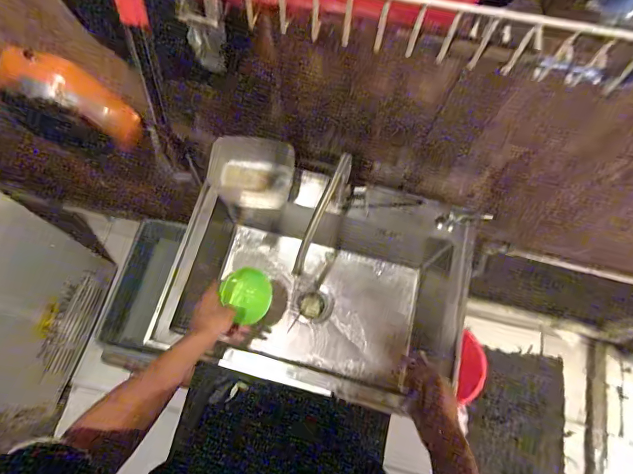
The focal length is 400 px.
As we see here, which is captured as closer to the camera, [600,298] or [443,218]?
[443,218]

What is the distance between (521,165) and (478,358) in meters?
0.726

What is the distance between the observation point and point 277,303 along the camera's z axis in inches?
41.26

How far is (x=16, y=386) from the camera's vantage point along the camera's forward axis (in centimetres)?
118.1

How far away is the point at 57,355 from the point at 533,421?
1.714 meters

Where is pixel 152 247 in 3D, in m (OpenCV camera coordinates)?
(-0.667, 0.042, 1.583)

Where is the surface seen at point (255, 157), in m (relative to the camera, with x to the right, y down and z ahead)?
(-0.142, -0.182, 0.907)

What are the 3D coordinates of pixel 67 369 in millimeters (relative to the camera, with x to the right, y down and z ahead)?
(-902, 479, 1390)

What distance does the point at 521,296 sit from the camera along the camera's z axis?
5.190 feet

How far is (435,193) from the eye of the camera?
2.935 feet

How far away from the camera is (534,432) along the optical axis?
149.5cm

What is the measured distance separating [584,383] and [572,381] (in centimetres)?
4.0

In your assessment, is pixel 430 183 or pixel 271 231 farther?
pixel 271 231

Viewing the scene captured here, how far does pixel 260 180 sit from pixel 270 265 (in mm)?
311

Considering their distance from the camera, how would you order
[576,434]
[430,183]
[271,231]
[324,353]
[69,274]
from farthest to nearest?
[576,434] → [69,274] → [271,231] → [324,353] → [430,183]

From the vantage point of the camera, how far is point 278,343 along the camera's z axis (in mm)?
1014

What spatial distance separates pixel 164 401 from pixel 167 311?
0.944 feet

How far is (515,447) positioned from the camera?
4.852 feet

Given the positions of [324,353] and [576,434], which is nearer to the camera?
[324,353]

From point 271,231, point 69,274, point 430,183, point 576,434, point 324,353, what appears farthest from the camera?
point 576,434

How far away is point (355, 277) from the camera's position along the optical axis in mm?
1098

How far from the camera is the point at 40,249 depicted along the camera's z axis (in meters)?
1.170

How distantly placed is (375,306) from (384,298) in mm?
33
